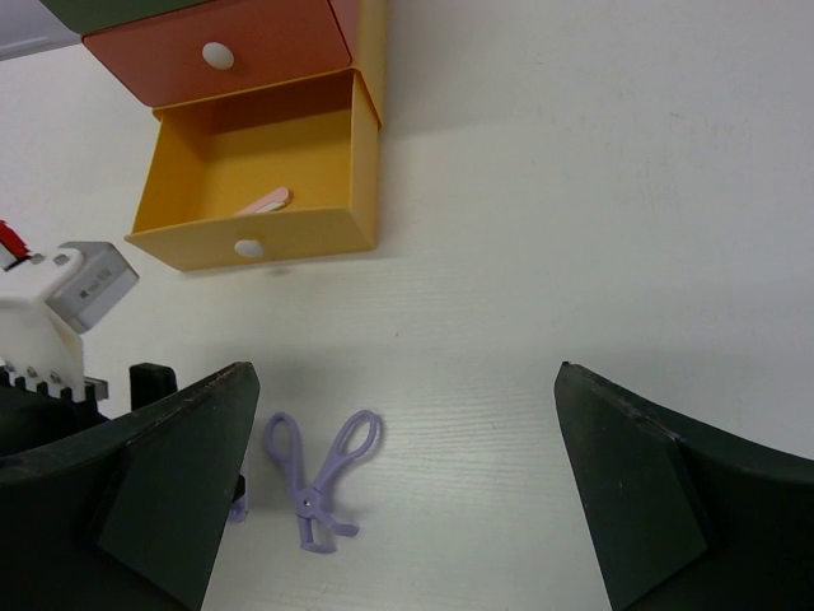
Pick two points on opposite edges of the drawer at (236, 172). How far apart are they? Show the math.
True size ≈ 19.0 cm
Endpoints: (147, 183), (377, 157)
Apparent size = sqrt((377 - 147)^2 + (183 - 157)^2) = 231 px
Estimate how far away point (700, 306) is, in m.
0.312
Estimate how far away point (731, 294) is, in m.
0.309
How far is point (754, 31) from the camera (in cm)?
38.3
